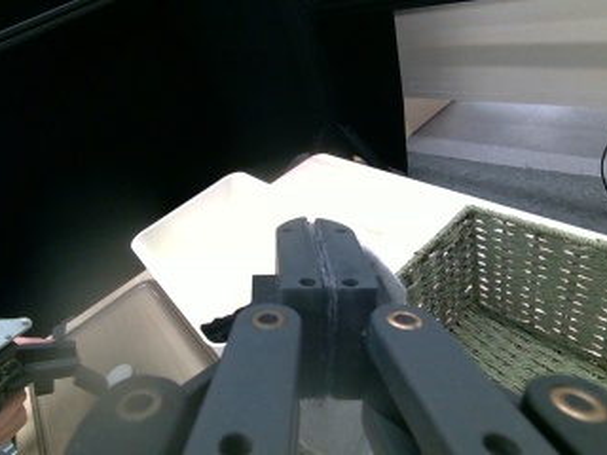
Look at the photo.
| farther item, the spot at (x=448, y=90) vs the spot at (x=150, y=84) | The spot at (x=448, y=90) |
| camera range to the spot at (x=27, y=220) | 3.9 ft |
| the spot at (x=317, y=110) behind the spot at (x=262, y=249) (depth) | 3.5 ft |
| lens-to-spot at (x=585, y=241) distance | 0.9 ft |
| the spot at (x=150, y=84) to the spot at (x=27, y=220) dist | 1.9 ft |
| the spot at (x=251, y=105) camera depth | 5.0 ft |
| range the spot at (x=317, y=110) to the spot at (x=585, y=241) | 4.8 ft |
